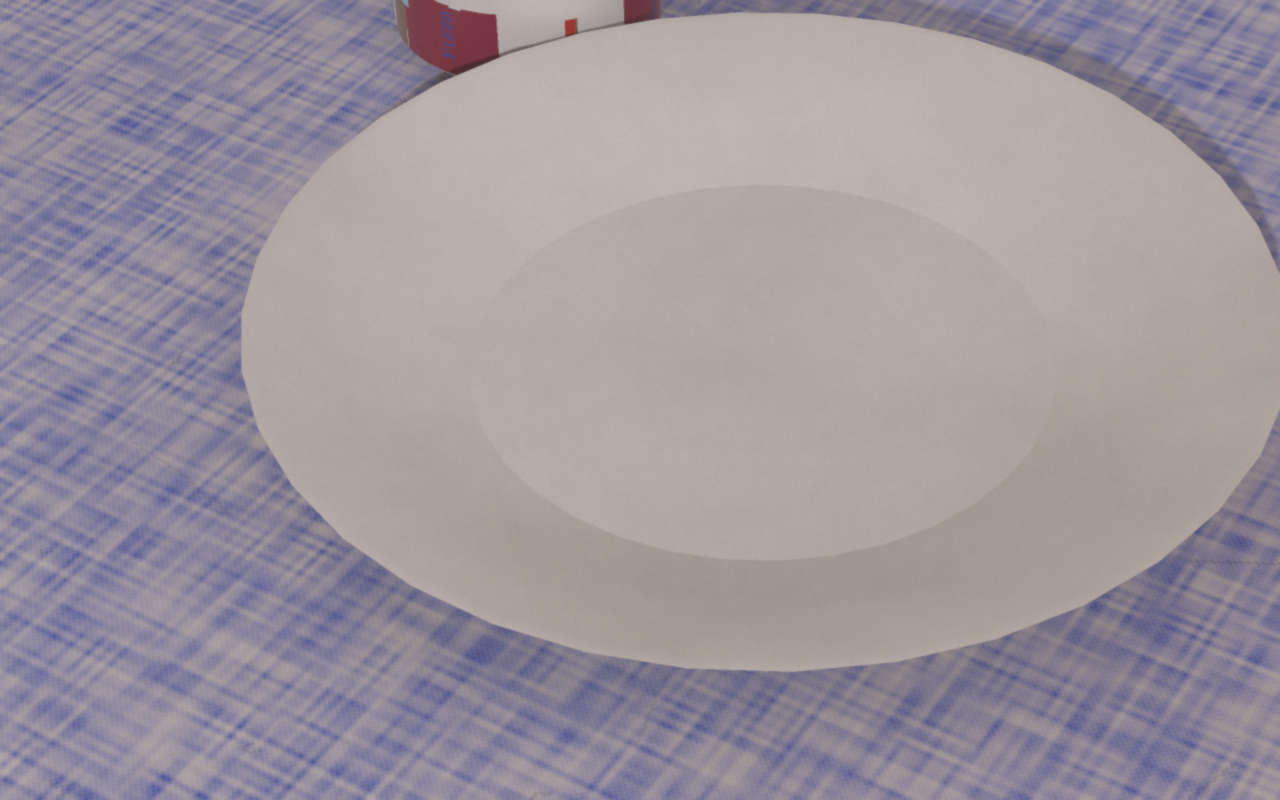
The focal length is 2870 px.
**In three-dimensional space, how far apart are the spot at (1063, 162) and the plate at pixel (764, 341), in cm? Digits only.**
8.7

**Please determine how far apart the spot at (559, 58) and the spot at (687, 445) are. I need it in cm. Digits only.**
12.7

**Is the distance from the camera to the spot at (1151, 439) smaller than the distance from the camera to the spot at (867, 102)?**
Yes.

**How far do you reckon the spot at (1148, 357) is from the spot at (1151, 439), in cm? Digits only.**
2.9

